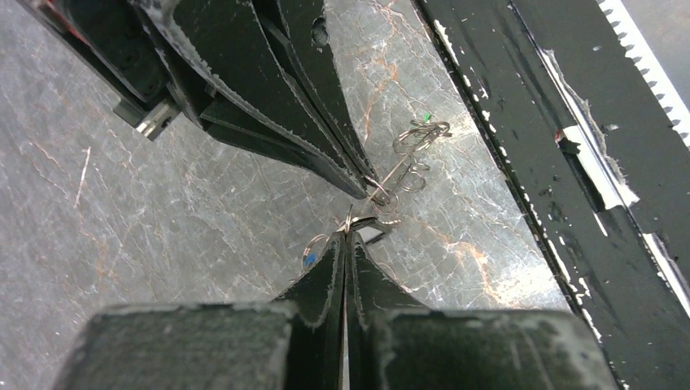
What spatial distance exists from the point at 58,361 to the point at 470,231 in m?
0.449

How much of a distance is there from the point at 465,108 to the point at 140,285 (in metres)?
0.359

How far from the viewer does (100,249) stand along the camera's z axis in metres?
0.373

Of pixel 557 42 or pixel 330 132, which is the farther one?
pixel 557 42

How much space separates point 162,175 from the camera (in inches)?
14.18

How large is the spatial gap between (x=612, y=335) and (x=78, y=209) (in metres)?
0.517

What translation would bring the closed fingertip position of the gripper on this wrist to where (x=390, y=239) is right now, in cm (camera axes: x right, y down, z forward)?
(3.6, 1.9, 15.3)

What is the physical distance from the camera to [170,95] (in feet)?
0.452

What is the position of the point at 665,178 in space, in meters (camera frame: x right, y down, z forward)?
(0.230, -0.013, 0.254)

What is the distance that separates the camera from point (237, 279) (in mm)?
334

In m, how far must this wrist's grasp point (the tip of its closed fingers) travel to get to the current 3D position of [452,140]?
0.182

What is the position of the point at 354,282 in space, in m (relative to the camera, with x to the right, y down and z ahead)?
(0.001, 0.022, 0.091)

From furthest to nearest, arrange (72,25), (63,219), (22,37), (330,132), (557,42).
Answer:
(22,37) > (63,219) > (557,42) > (330,132) > (72,25)

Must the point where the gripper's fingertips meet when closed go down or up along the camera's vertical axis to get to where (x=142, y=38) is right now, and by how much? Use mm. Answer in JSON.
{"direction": "up", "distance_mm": 57}

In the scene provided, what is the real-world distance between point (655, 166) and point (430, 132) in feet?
0.544

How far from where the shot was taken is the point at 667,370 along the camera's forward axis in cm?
24.9

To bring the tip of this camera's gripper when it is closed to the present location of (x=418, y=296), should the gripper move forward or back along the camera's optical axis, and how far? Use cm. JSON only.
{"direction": "forward", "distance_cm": 14.5}

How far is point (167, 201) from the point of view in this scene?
0.357 meters

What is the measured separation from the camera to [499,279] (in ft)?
0.919

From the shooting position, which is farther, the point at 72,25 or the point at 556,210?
the point at 556,210

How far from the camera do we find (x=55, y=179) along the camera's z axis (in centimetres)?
39.4

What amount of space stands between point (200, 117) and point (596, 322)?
301 millimetres

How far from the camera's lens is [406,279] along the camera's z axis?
0.974 feet

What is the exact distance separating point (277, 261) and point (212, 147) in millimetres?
131

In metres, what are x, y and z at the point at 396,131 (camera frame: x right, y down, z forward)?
(0.040, -0.056, 0.306)

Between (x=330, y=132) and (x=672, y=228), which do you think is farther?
(x=672, y=228)

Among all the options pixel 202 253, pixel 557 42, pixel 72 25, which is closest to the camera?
pixel 72 25
